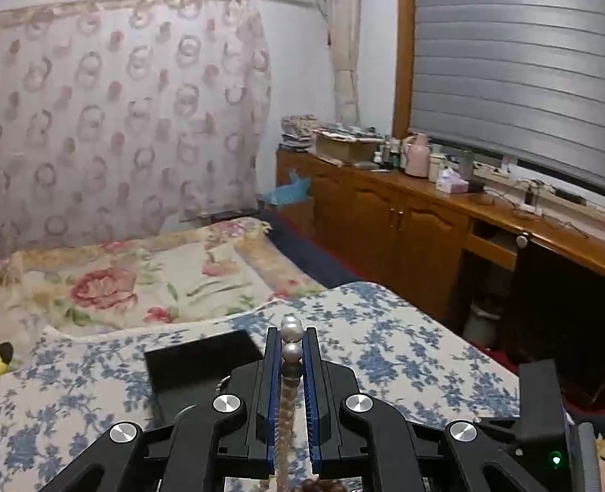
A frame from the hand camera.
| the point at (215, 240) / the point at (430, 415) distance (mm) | 1215 |
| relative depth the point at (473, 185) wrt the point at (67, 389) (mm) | 1254 |
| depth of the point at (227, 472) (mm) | 65 |
